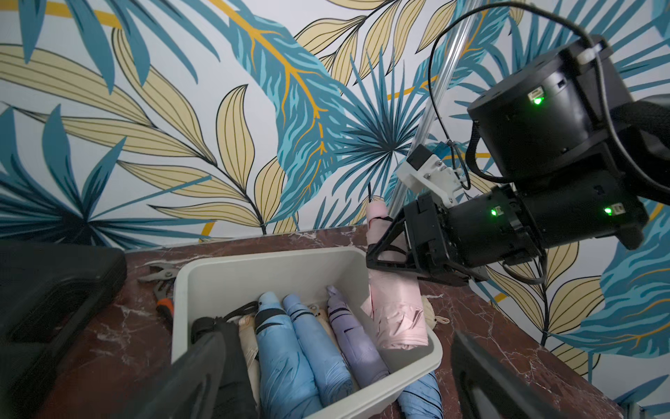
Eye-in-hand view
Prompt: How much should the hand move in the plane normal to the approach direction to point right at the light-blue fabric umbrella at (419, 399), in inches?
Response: 5.1 in right and 12.2 in down

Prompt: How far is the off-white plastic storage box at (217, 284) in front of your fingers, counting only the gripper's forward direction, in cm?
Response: 18.2 cm

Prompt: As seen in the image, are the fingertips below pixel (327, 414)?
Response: No

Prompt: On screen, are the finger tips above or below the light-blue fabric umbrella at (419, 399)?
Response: Above

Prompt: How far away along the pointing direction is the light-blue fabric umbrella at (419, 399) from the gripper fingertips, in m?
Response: 0.131 m

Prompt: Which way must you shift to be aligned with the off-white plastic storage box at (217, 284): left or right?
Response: Left

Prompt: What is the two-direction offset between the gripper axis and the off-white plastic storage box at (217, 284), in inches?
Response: 6.3 in left and 5.7 in down

